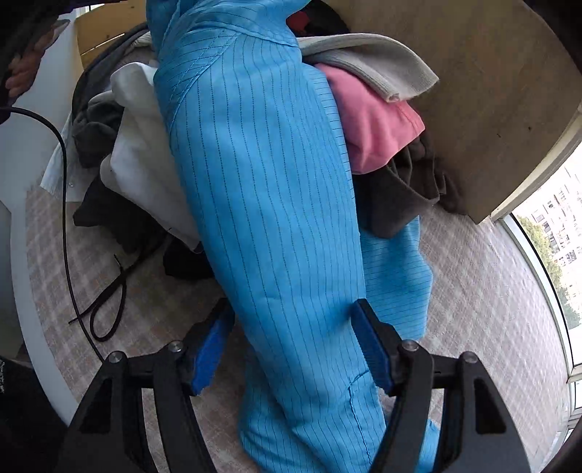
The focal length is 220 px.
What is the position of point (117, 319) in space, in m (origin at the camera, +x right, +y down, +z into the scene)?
(-0.175, 0.076, 0.164)

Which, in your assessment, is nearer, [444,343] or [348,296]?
[348,296]

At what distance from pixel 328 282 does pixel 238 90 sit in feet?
0.32

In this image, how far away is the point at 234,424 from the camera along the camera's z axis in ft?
0.47

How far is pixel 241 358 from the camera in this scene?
173mm

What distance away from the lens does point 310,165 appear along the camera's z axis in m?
0.10

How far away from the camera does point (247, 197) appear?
84 mm

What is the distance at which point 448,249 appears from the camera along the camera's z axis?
266 millimetres

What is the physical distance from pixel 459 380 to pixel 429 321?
20.2cm

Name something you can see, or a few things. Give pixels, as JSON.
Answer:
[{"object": "black cable", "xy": [63, 204]}]

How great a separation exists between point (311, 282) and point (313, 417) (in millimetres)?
101

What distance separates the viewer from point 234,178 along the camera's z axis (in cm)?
8.1

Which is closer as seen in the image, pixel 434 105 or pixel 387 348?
pixel 387 348

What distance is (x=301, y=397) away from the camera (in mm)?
113

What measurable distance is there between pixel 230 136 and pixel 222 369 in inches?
7.05

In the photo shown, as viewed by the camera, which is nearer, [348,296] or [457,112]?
[348,296]

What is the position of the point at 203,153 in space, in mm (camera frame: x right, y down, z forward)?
(-34, -34, 75)

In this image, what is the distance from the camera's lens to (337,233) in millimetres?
112
